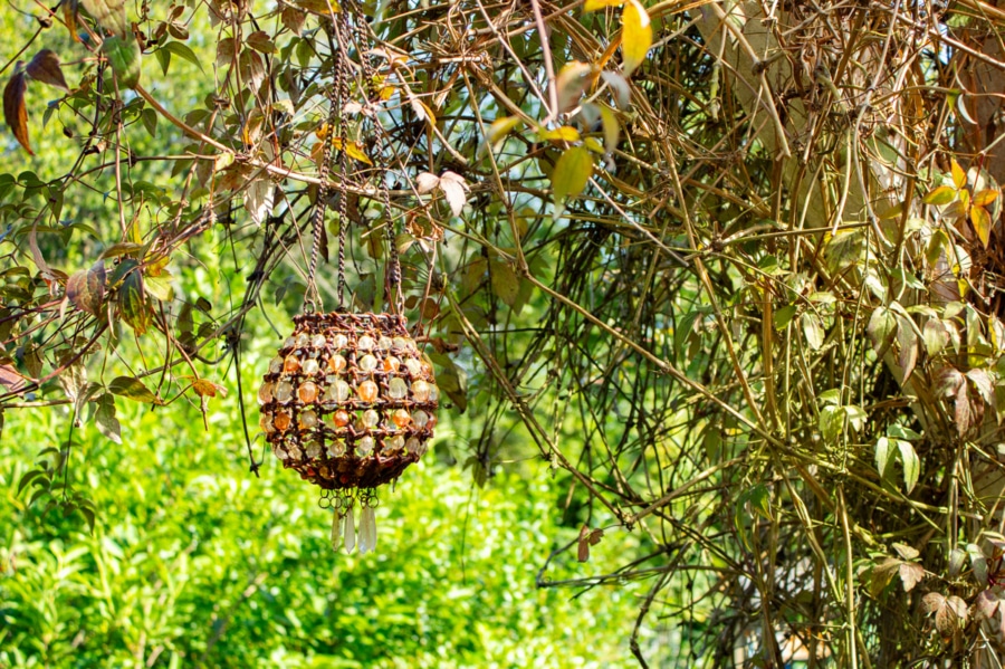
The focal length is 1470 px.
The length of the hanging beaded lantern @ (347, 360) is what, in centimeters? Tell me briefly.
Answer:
My estimate is 37.5 centimeters.
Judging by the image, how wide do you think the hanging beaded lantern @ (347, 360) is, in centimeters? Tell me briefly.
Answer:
Roughly 10.9 centimeters.
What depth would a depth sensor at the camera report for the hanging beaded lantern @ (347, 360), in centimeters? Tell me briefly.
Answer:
The depth is 102.0 centimeters.
